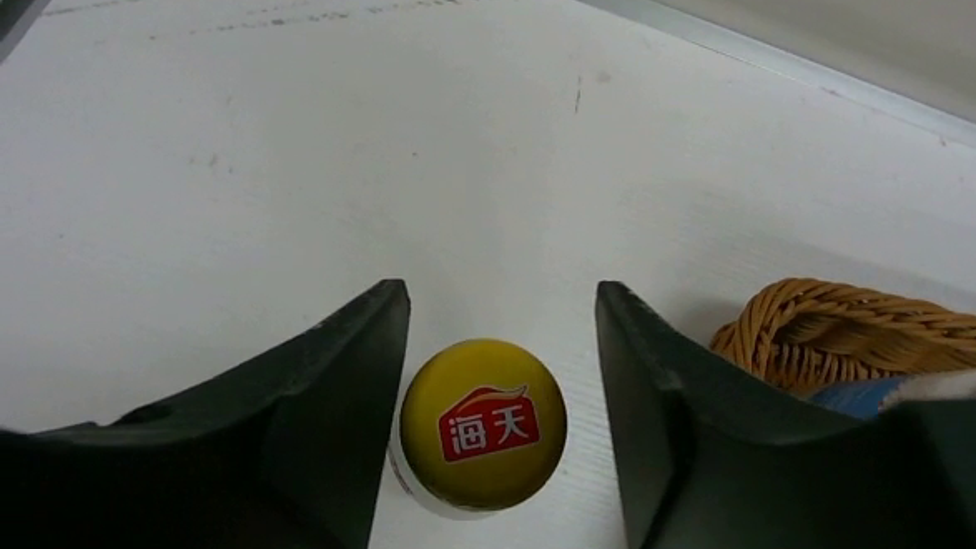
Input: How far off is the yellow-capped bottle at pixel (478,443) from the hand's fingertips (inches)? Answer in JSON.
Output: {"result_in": 1.4}
